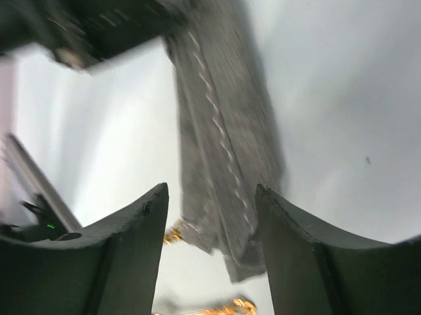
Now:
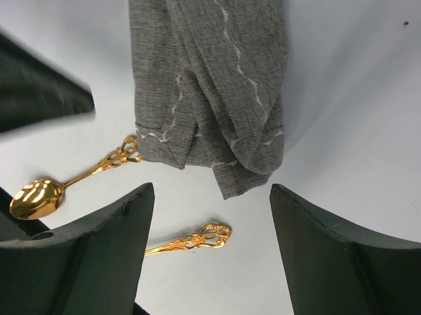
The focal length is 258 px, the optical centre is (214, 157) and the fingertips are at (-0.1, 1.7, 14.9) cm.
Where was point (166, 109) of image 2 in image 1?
[199, 207]
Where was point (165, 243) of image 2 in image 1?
[203, 309]
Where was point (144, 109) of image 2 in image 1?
[186, 206]
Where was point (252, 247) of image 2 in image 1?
out of view
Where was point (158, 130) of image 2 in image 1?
[195, 223]
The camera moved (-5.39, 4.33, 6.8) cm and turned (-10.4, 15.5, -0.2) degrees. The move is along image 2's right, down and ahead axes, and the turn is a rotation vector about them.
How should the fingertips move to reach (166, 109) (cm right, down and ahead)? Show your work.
Match in image 1: (199, 207)
Lens distortion: small
Without the rotation = (199, 207) rotated by (10.4, -15.5, 0.2) degrees = (127, 160)
Parallax in y = 160 - 109 = 51 px
Pixels from centre = 160 - 157 = 3 px
Depth = (focal length * move down - pixels from centre * move ahead) / parallax = (258 * 4.33 - 3 * 6.8) / 51 = (1117.14 - 20.4) / 51 = 1096.74 / 51 = 21.5 cm
Right of the camera = (x - centre x) * depth / focal length = (166 - 214) * 21.5 / 258 = -4.0 cm
Down from the camera = (y - centre y) * depth / focal length = (109 - 157) * 21.5 / 258 = -4.0 cm
Offset = (right, down, depth) - fingertips = (-4.0, -4.0, 21.5) - (-0.1, 1.7, 14.9) = (-3.9, -5.7, 6.6) cm
Between the fingers? no
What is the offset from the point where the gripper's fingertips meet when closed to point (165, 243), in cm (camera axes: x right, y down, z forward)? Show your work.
Match in image 1: (203, 309)
Lens distortion: small
Without the rotation = (203, 309) rotated by (10.4, -15.5, 0.2) degrees = (134, 257)
Parallax in x = 134 - 165 = -31 px
Pixels from centre = 134 - 214 = -80 px
Depth = (focal length * move right - pixels from centre * move ahead) / parallax = (258 * (-5.39) - (-80) * 6.8) / (-31) = (-1390.62 - (-544)) / (-31) = -846.62 / (-31) = 27.3 cm
Right of the camera = (x - centre x) * depth / focal length = (165 - 214) * 27.3 / 258 = -5.2 cm
Down from the camera = (y - centre y) * depth / focal length = (243 - 157) * 27.3 / 258 = 9.1 cm
Offset = (right, down, depth) - fingertips = (-5.2, 9.1, 27.3) - (-0.1, 1.7, 14.9) = (-5.1, 7.4, 12.4) cm
Between the fingers? no
